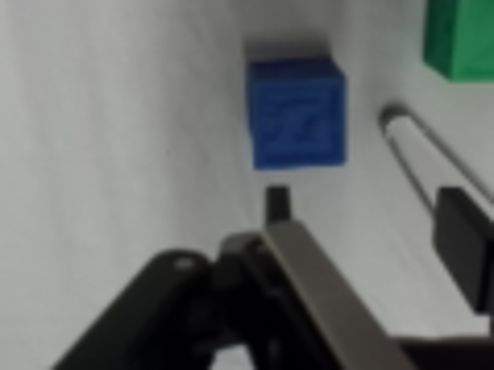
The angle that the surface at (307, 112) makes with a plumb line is 89 deg.
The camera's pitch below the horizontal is 66 deg.
